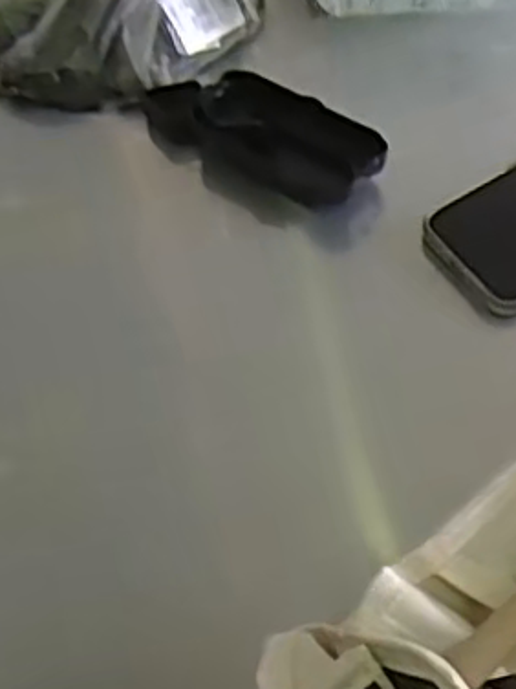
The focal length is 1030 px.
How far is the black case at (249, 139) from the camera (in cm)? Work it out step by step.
Edges: (161, 86), (365, 178)
Actual span ~ 12.7 cm
Apparent span = sqrt((365 - 161)**2 + (178 - 86)**2) = 224 px
Distance from the camera = focal length * actual span / apparent span = 1030 * 12.7 / 224 = 58.4 cm
